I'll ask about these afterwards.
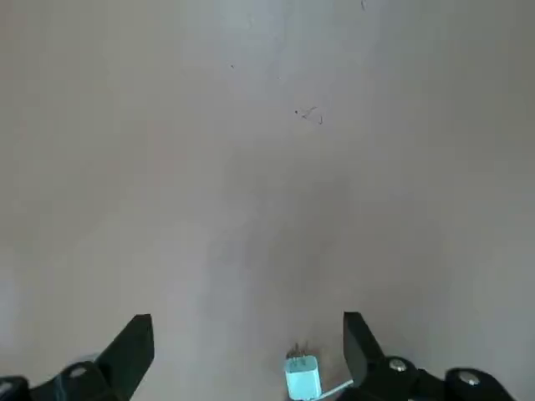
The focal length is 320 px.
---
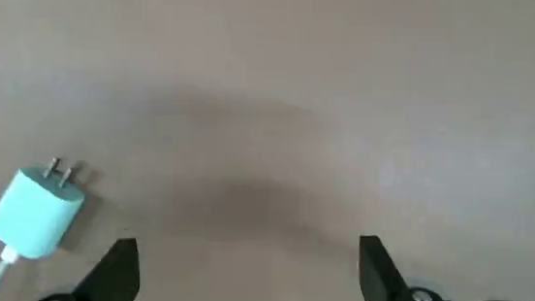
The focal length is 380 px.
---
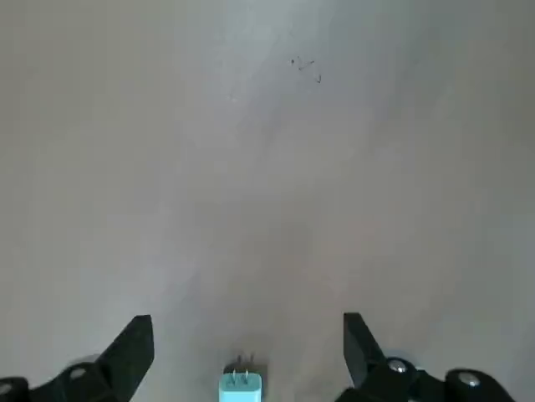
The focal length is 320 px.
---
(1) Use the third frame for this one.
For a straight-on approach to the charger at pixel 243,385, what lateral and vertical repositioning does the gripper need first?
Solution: Left 0.7 inches; down 5.8 inches.
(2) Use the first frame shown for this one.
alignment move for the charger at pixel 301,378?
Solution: Right 1.9 inches; down 7.6 inches.
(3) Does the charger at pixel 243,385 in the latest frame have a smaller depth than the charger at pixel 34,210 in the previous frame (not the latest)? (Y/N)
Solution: N.
